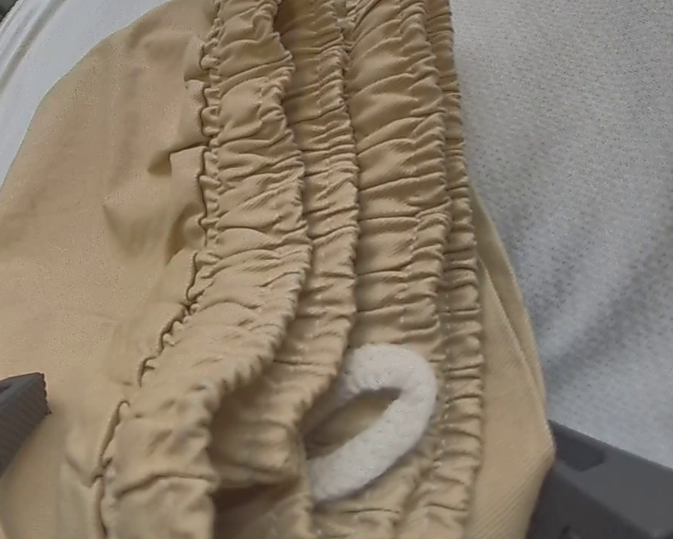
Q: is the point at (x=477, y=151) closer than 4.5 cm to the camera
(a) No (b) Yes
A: a
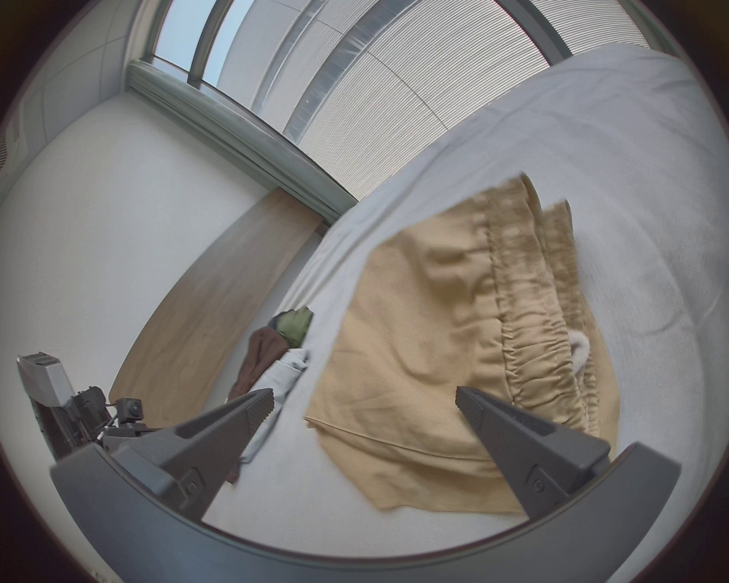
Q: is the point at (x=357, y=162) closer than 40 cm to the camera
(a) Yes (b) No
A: b
